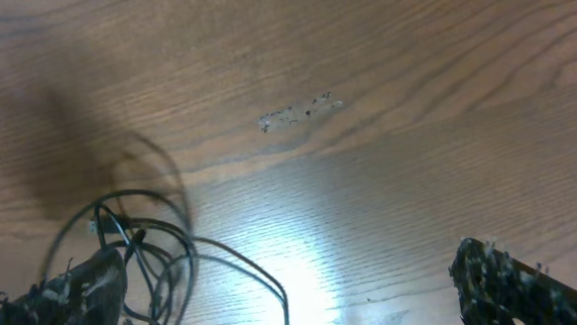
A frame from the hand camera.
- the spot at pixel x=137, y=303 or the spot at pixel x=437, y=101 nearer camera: The spot at pixel x=437, y=101.
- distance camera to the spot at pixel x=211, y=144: 32cm.
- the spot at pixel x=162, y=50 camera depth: 31cm.
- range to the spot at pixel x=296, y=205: 33cm.
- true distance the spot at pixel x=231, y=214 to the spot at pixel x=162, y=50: 17cm.
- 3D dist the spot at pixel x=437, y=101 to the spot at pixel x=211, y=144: 22cm.
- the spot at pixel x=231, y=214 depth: 34cm.
